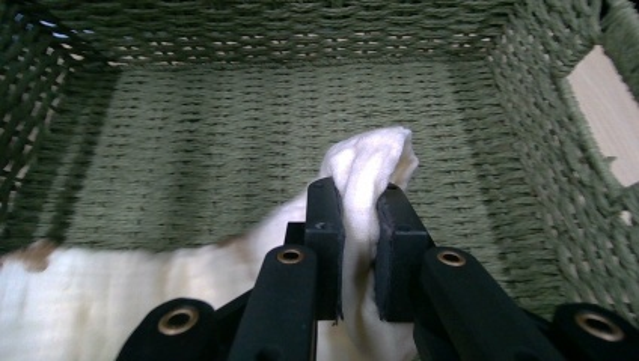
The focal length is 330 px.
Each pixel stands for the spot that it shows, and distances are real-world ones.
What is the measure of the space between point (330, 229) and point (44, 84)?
0.299 metres

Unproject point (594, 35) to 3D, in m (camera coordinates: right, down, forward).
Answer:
(0.155, -0.082, 0.183)

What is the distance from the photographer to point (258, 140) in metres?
0.262

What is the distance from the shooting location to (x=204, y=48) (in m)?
0.279

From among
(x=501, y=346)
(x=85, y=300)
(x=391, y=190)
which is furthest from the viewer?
(x=85, y=300)

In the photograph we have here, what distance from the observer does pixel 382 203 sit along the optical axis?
8.7 centimetres

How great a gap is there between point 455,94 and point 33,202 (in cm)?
34.2

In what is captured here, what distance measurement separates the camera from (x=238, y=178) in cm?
24.6

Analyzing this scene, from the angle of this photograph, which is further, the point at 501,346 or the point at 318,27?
the point at 318,27

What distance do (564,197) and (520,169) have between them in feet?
0.153

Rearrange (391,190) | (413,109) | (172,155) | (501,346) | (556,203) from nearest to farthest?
1. (501,346)
2. (391,190)
3. (556,203)
4. (172,155)
5. (413,109)

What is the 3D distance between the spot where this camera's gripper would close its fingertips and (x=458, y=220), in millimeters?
153

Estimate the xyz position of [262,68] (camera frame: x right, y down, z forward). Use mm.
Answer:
(-51, -102, 298)

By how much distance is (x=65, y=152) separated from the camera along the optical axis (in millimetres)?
253

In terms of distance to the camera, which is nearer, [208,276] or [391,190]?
[391,190]

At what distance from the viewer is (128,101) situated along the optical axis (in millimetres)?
277

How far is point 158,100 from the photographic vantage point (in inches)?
10.97

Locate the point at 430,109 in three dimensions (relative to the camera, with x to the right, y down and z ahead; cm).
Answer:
(9.5, -6.1, 27.9)

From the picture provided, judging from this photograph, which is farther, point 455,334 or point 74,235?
point 74,235

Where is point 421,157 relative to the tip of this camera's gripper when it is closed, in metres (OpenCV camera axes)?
(0.071, -0.025, 0.145)

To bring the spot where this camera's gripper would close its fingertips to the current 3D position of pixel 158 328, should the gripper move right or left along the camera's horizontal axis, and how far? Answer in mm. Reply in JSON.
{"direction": "left", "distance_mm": 34}

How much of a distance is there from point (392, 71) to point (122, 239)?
0.256 m

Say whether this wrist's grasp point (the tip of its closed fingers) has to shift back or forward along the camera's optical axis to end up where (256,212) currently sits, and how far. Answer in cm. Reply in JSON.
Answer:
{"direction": "forward", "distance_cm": 12.1}

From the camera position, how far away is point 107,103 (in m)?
0.276

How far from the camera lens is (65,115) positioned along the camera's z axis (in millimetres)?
268

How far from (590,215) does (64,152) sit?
365 millimetres

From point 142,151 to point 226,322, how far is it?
23.6cm
